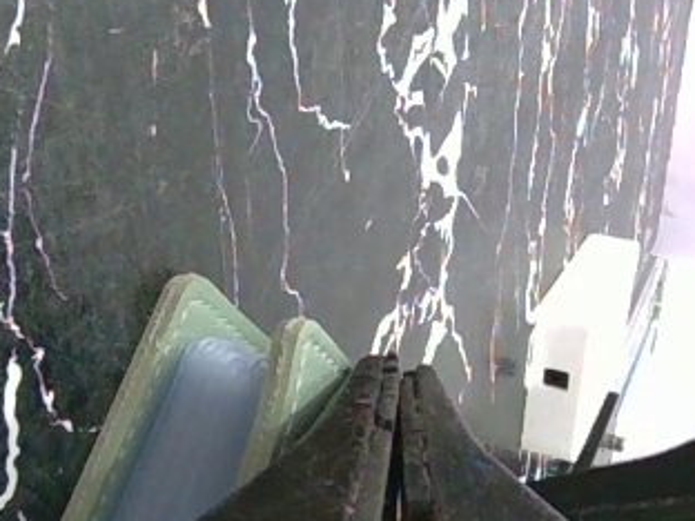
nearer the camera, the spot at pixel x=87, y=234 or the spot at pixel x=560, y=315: the spot at pixel x=87, y=234
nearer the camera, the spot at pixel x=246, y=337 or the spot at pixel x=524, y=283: the spot at pixel x=246, y=337
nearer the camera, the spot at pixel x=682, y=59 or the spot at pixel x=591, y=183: the spot at pixel x=591, y=183
